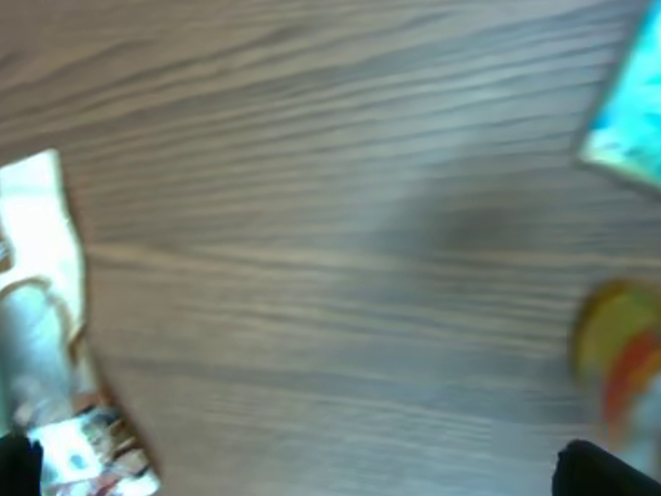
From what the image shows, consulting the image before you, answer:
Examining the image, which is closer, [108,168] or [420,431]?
[420,431]

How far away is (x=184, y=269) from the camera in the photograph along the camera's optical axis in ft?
1.148

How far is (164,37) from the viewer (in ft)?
1.093

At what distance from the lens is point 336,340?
0.332 meters

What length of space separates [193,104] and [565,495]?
0.293 metres

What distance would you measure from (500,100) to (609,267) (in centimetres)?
9.8

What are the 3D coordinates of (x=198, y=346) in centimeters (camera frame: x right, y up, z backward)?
(-8.0, -6.0, -35.5)

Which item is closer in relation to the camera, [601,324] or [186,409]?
[601,324]

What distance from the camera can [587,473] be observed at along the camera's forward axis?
8.6 centimetres

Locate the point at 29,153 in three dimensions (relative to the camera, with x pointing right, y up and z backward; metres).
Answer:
(-0.191, 0.060, -0.367)

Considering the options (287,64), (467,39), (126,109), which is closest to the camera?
(467,39)

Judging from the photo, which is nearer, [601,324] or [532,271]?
[601,324]

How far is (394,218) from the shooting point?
12.36 inches

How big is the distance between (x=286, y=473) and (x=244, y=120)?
0.209 m

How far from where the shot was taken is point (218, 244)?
34.2 cm

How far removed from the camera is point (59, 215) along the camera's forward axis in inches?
14.00

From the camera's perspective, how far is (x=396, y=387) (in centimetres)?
32.7

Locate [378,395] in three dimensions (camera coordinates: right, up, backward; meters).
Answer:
(0.027, -0.082, -0.330)

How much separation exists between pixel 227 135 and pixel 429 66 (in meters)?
0.116

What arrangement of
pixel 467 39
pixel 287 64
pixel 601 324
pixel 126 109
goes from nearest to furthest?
pixel 601 324 → pixel 467 39 → pixel 287 64 → pixel 126 109

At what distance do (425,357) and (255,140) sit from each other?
0.151m

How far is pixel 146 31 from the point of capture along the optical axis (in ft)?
1.102

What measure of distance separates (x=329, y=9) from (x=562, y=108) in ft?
0.417
